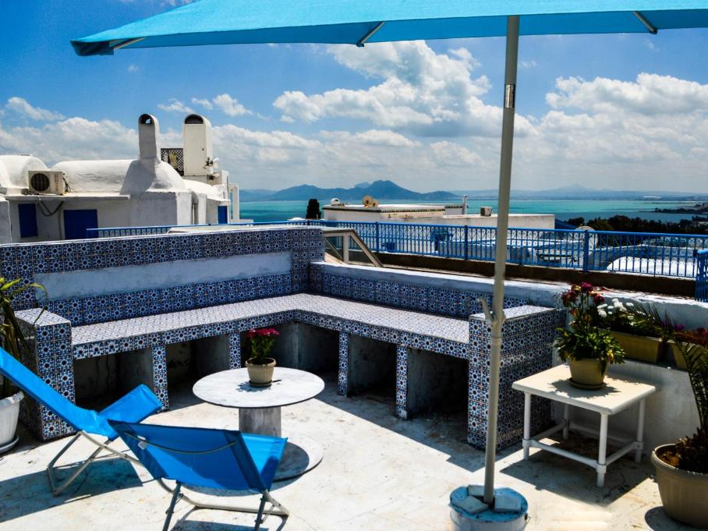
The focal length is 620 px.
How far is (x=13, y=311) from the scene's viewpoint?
5543 millimetres

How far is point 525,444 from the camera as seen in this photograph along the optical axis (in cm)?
500

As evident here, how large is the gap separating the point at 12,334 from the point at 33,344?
0.87 ft

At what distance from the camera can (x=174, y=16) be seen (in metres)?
3.27

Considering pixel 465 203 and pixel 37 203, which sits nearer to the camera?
pixel 37 203

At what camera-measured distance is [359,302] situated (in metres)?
7.47

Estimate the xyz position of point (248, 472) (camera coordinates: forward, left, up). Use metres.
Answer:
(3.49, 0.59, -1.16)

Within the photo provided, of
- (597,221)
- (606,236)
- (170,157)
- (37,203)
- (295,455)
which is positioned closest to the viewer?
(295,455)

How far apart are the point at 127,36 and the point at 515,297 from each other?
4329mm

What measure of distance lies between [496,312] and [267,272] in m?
5.00

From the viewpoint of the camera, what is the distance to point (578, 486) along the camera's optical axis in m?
4.54

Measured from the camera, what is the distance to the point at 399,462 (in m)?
4.94

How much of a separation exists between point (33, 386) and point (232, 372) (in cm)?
159

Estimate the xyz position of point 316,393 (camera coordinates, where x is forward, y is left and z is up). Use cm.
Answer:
(480, 29, -99)

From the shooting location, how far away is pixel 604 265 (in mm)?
10942

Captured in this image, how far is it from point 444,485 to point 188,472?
193 centimetres

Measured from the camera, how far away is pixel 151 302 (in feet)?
22.6

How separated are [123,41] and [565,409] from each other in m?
4.50

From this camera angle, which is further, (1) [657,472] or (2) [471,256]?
(2) [471,256]

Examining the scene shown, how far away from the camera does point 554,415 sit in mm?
5710

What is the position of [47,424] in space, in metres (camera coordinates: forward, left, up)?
(5.31, 2.63, -1.36)

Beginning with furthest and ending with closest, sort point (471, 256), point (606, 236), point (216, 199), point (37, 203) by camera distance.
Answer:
point (216, 199) → point (37, 203) → point (471, 256) → point (606, 236)
